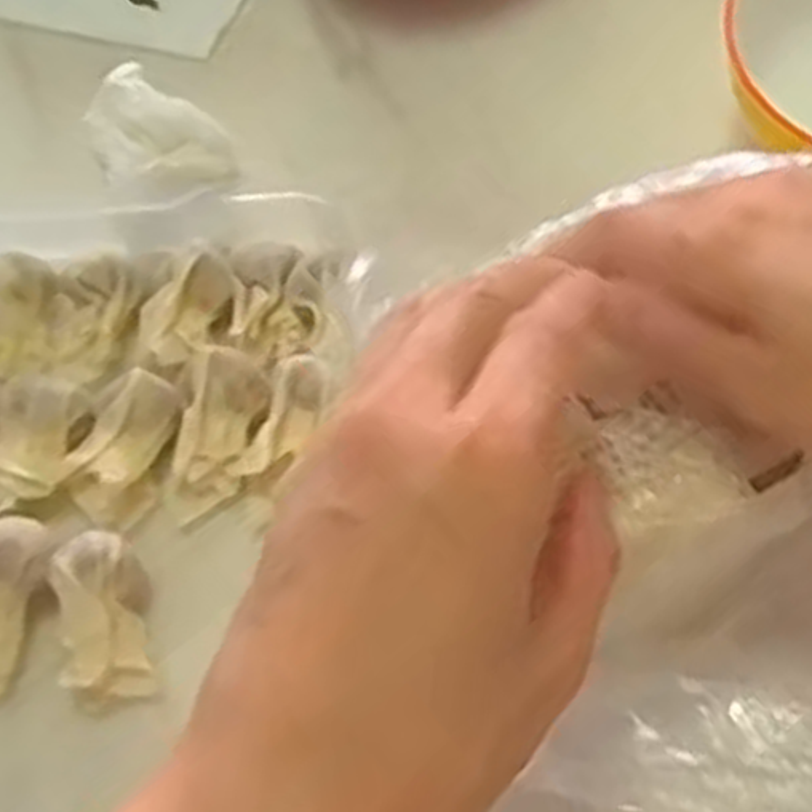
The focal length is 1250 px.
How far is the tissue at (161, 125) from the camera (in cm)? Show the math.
Edge pixels: (86, 131), (227, 132)
Actual size ≈ 5.3 cm
Apparent size = √((227 - 86)² + (132 - 131)²) = 141 px
Depth = focal length · actual size / apparent size = 1250 · 5.3 / 141 = 47.0 cm
